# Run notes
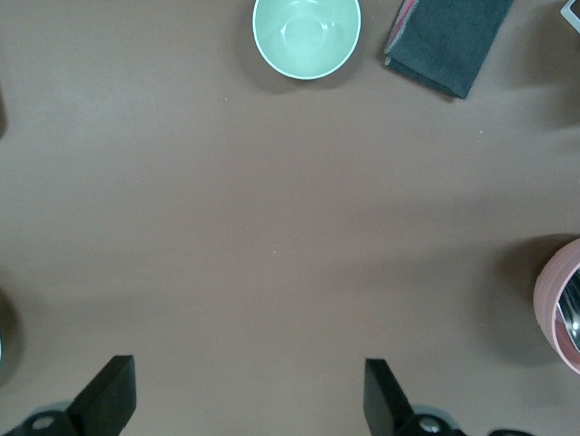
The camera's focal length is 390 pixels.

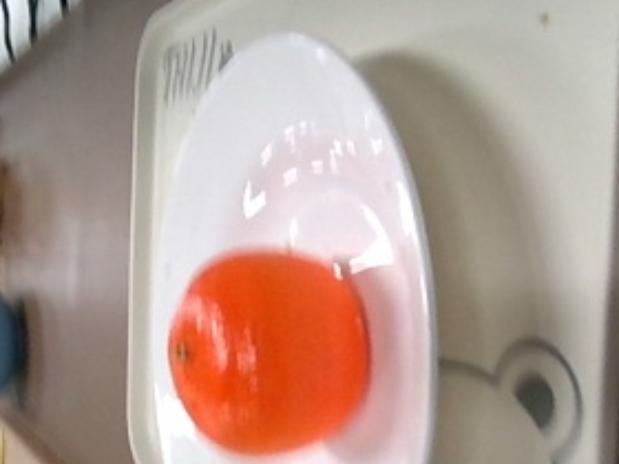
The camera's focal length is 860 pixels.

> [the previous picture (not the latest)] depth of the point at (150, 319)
554 millimeters
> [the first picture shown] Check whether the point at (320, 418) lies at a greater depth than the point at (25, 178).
yes
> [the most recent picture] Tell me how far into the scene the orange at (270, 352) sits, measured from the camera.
279 millimeters
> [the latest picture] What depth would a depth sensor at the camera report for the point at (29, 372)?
859 millimeters
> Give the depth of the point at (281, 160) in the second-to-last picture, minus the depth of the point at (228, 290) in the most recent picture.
229 millimeters
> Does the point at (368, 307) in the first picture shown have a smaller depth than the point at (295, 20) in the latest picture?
no
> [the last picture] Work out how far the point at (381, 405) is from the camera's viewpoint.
300 millimeters
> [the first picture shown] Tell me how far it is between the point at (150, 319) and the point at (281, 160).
294 millimeters
